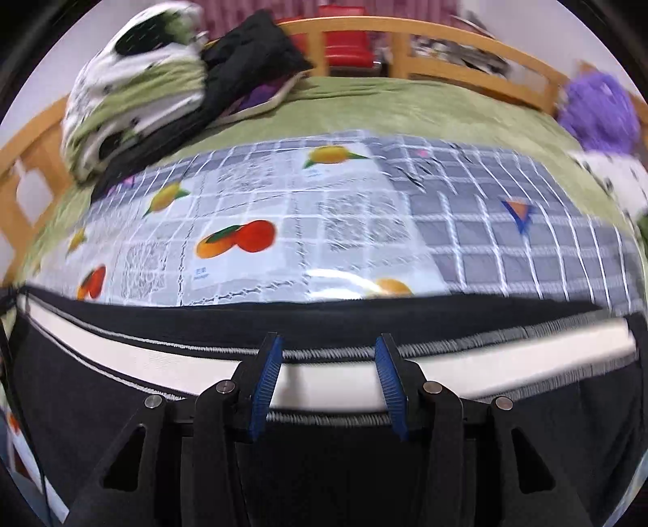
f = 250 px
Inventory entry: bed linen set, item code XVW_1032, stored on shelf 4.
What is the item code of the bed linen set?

The item code is XVW_1032.

what's the real distance the grey grid cloth located at 506,243 to the spot located at 324,446

Around 237 mm

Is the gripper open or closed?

The gripper is open, with its two fingers apart.

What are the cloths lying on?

They are lying on a bed with a wooden frame.

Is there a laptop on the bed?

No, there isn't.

